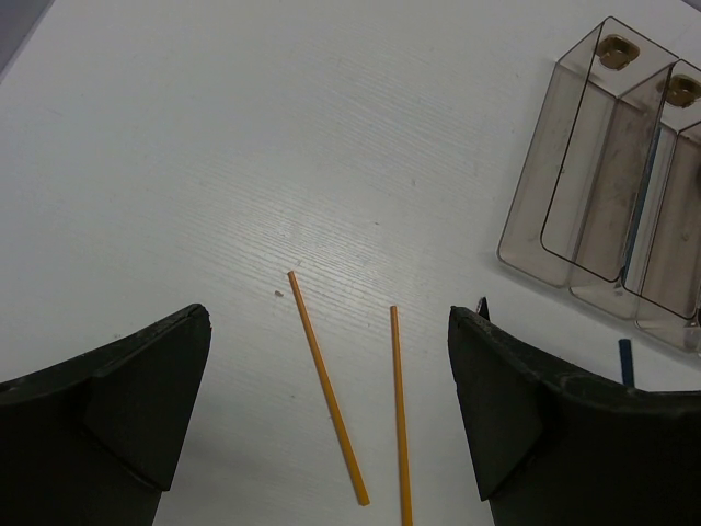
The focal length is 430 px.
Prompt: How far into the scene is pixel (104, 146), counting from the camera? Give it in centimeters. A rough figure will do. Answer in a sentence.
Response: Relative to the camera, pixel (104, 146) sits at a depth of 33 cm.

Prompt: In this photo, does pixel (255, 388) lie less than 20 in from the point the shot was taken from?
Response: Yes

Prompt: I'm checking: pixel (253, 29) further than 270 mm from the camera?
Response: Yes

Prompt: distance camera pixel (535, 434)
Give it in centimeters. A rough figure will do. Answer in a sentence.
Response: In this image, the depth of pixel (535, 434) is roughly 8 cm.

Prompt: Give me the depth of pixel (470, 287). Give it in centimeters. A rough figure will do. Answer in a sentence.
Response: The camera sees pixel (470, 287) at a depth of 38 cm.

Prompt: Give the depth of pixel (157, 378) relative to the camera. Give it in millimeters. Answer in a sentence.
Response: In this image, the depth of pixel (157, 378) is roughly 108 mm.

